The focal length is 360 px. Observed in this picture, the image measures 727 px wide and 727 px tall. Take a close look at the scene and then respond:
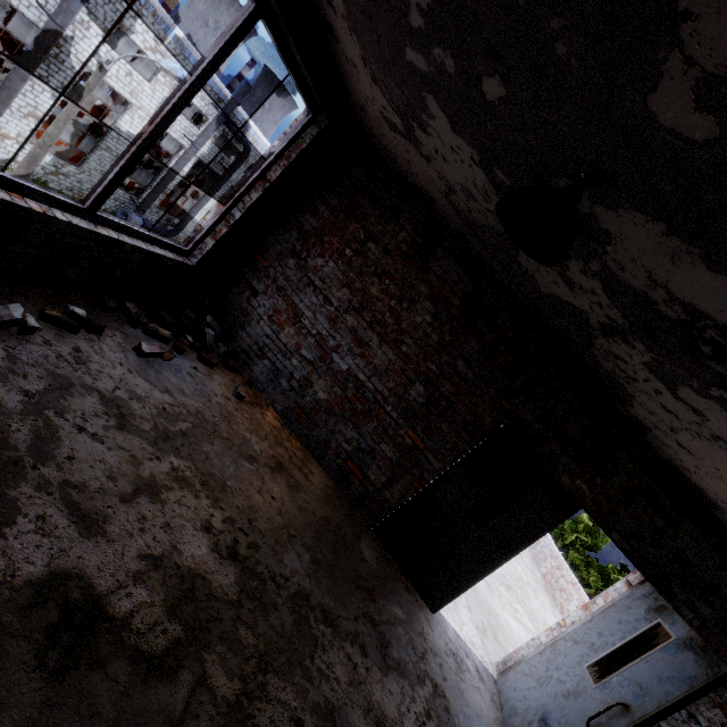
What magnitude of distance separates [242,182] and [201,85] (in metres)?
1.22

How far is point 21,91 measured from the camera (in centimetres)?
1738

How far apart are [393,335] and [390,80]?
101 inches

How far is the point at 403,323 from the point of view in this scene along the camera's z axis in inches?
178

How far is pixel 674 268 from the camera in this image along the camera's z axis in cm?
173

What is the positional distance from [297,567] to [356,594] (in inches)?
30.8

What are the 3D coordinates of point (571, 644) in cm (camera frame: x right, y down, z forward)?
(238, 321, 414)

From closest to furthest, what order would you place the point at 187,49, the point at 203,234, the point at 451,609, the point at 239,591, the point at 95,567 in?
the point at 95,567 < the point at 239,591 < the point at 203,234 < the point at 451,609 < the point at 187,49

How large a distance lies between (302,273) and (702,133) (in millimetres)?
4070

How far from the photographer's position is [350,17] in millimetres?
2518

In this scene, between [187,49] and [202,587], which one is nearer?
[202,587]

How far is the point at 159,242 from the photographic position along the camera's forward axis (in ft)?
12.4

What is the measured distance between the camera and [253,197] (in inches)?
161

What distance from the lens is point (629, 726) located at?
314 centimetres

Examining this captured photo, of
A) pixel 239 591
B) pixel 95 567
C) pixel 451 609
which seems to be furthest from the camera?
pixel 451 609

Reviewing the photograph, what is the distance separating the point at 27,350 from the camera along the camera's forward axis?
2572 mm

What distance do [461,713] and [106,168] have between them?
30.5m

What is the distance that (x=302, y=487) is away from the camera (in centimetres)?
411

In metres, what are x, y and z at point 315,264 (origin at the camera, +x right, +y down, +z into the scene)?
(-0.63, -1.29, 4.71)

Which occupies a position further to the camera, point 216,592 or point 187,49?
point 187,49

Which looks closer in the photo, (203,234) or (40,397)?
(40,397)

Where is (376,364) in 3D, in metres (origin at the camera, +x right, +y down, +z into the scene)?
(0.17, 0.01, 4.62)

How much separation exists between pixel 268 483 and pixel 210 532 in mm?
988
